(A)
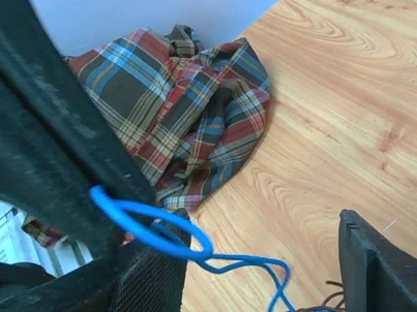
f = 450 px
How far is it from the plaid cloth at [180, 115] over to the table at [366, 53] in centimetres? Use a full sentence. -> The 3D distance between the plaid cloth at [180, 115] and the table at [366, 53] comes to 23.2 cm.
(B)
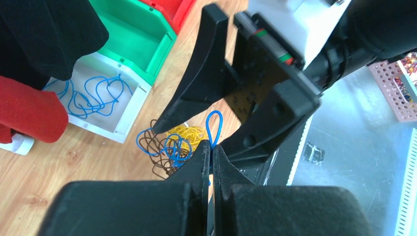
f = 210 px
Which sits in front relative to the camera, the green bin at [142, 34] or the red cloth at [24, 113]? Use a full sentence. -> Comparing how far the green bin at [142, 34] and the red cloth at [24, 113] are from the camera, the nearer is the red cloth.
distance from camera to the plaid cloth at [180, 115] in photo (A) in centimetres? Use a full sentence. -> The distance from the camera to the plaid cloth at [180, 115] in photo (A) is 49.0 cm.
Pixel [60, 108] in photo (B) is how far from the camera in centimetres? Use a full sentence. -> The distance from the camera to pixel [60, 108] in photo (B) is 27.4 cm.
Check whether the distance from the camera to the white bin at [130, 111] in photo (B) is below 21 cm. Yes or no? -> no
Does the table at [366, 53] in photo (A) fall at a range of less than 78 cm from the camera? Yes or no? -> yes
